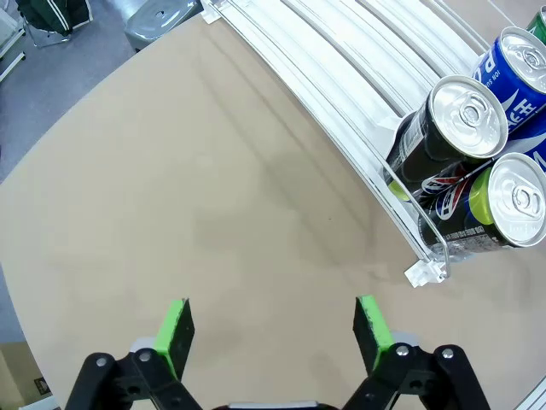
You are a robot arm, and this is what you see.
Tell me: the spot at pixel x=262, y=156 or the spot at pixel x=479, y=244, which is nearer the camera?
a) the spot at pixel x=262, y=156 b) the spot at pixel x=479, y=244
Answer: b
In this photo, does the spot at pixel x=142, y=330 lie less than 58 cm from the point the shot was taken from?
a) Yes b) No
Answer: a
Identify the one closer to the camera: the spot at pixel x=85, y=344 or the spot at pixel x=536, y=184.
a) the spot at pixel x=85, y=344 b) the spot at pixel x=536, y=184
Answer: b
